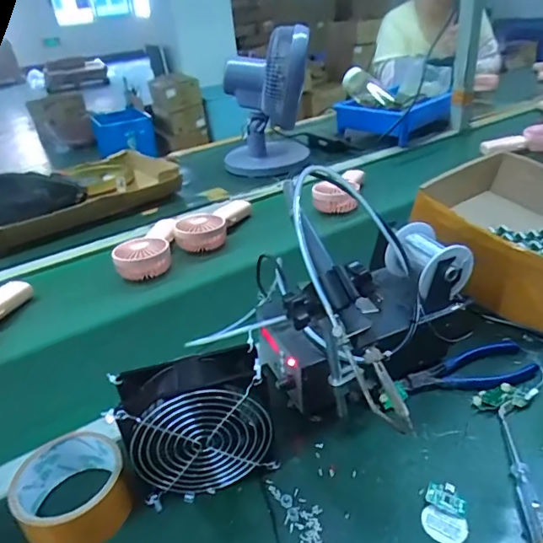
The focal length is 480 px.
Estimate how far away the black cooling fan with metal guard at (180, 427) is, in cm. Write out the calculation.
Edges: (106, 419), (265, 384)
Physical size ≈ 13.8 cm
Apparent size = √((265 - 106)² + (419 - 384)²) = 163 px
Distance = focal length · physical size / apparent size = 480 · 13.8 / 163 = 40.6 cm
